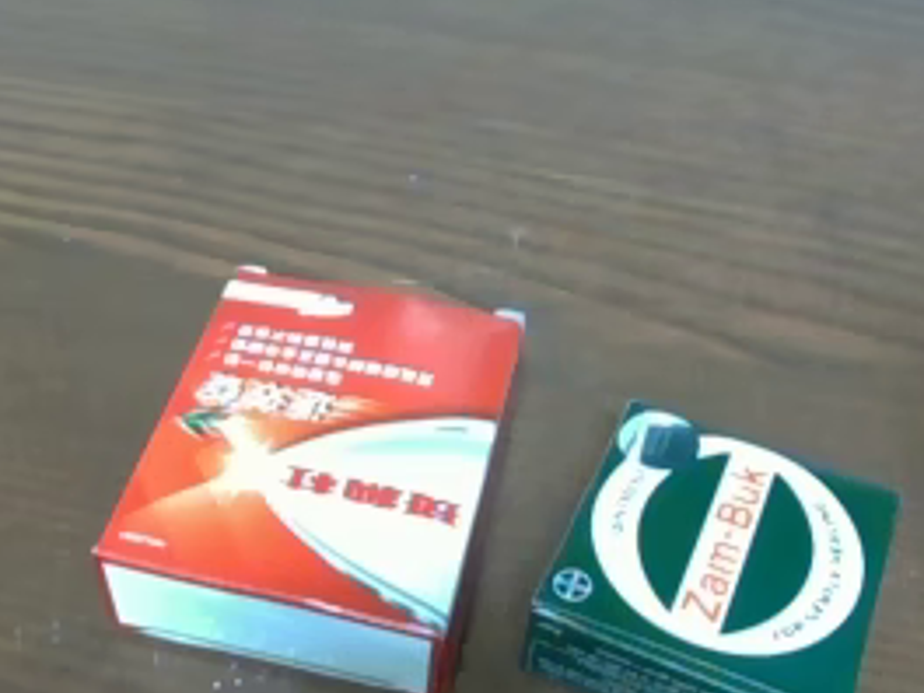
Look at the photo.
- Is the red box at pixel (292,523) too wide relative to a 5 cm gripper opening? (Y/N)
= Y
- From the camera's view, does the red box at pixel (292,523) sit to the right or to the left of the dark green ointment box at pixel (712,575)?
= left
